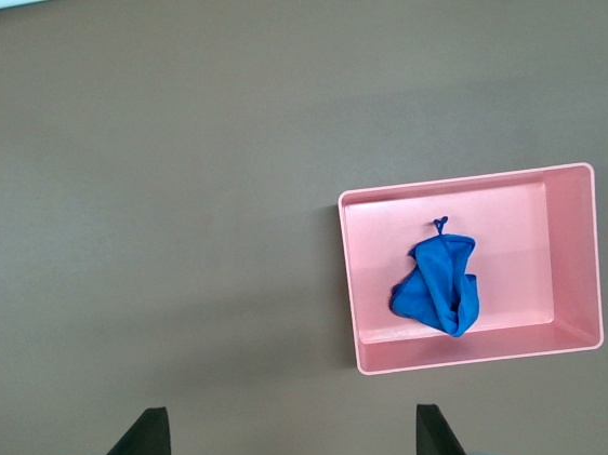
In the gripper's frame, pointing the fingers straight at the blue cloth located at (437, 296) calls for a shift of 17.3 centimeters to the right and 3.6 centimeters down.
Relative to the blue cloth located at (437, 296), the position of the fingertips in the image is lower.
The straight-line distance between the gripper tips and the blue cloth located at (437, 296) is 43.9 centimeters.
